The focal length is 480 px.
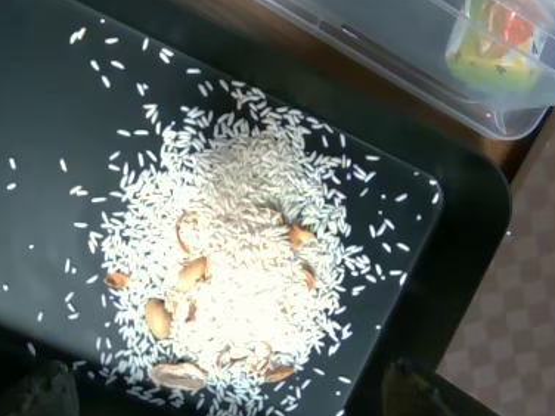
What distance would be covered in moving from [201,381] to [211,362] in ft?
0.038

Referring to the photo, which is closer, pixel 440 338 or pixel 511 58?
pixel 511 58

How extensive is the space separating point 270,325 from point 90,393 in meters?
0.096

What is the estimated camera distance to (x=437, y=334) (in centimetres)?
23.3

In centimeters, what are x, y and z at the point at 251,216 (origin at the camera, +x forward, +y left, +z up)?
(23.5, 1.3, -0.4)

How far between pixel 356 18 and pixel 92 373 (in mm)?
212

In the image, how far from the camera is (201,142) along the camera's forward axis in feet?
0.760

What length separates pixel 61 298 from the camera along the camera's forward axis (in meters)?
0.225

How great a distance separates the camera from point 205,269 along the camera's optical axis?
234 mm

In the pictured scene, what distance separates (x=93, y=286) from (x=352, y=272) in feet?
0.427

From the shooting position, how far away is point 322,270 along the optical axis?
0.247 m

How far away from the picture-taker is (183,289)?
0.233 metres

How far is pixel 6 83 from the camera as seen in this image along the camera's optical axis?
212 millimetres

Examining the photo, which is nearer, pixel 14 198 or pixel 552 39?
pixel 552 39

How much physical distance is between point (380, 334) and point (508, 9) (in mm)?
164

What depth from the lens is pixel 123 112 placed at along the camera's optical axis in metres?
0.223

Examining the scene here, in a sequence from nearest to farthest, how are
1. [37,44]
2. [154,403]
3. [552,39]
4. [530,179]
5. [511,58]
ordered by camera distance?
[552,39] → [511,58] → [37,44] → [154,403] → [530,179]

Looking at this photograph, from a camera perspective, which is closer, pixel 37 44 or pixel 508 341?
pixel 37 44

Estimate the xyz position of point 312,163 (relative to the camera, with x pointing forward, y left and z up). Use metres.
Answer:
(0.242, -0.016, 0.022)

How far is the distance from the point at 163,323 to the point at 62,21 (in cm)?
15.2

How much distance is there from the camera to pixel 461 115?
0.252 m

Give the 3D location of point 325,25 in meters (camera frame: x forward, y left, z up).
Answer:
(0.235, -0.022, 0.087)

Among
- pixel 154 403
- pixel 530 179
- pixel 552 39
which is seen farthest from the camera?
pixel 530 179
